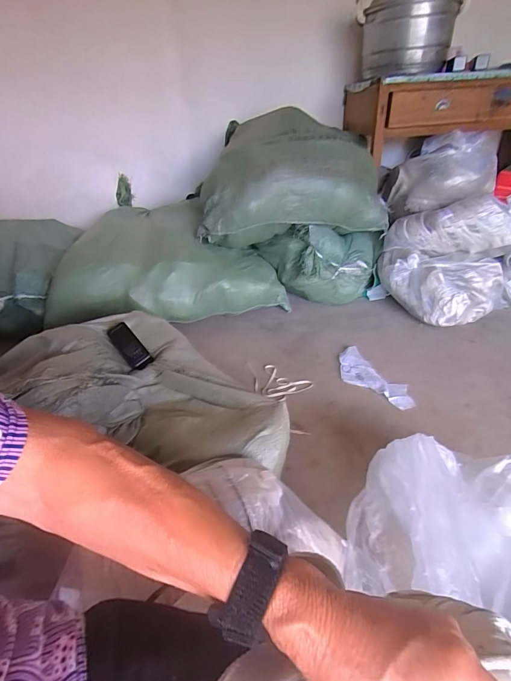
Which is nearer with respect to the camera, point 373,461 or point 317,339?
point 373,461

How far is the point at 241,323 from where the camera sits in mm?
1460

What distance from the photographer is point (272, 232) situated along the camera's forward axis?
1.441 meters

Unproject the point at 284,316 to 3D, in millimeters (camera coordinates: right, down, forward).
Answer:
(123, -103, 1486)

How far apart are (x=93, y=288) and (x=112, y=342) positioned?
471 mm

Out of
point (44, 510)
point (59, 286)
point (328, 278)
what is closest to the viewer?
point (44, 510)

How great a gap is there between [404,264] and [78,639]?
1.430 metres

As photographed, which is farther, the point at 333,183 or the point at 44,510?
the point at 333,183

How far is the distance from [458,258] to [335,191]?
55.1 cm

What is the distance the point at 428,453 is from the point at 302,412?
41.4cm

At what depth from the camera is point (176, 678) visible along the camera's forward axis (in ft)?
0.733

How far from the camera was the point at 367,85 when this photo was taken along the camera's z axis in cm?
161.2

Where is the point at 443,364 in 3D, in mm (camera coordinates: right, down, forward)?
(595, 77, 1119)

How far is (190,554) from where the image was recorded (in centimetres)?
19.9

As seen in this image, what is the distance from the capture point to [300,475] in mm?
832

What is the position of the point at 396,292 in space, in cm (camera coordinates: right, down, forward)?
(56.4, -19.2, 141.4)

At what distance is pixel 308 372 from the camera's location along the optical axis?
1150 millimetres

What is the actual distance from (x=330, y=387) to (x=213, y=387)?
0.438 m

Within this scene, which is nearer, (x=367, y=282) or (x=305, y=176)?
(x=305, y=176)

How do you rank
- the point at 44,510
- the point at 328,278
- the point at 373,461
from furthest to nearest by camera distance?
1. the point at 328,278
2. the point at 373,461
3. the point at 44,510

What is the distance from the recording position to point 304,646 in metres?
0.179

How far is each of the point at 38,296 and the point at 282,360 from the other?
0.941 meters

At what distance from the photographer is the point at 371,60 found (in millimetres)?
1615
